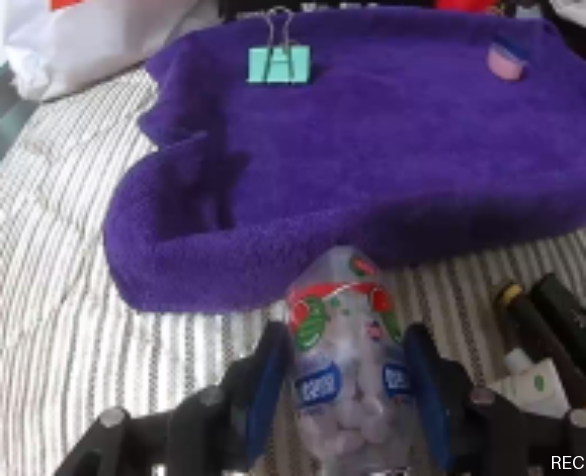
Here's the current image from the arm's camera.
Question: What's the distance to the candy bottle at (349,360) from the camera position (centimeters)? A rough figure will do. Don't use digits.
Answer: Eight centimetres

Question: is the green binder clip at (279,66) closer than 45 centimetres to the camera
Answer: Yes

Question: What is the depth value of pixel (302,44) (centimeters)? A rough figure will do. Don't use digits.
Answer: Twenty-four centimetres

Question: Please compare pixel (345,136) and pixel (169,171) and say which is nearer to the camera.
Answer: Pixel (169,171)

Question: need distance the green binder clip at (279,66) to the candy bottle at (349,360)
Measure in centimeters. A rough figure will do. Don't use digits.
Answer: Nineteen centimetres

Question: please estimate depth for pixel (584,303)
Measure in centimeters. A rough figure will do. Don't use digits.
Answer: Eleven centimetres

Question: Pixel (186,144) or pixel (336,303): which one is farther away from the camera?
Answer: Pixel (186,144)

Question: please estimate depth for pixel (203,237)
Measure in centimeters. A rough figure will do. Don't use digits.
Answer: Eleven centimetres

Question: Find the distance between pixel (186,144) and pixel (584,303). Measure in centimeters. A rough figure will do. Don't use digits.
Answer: Nineteen centimetres

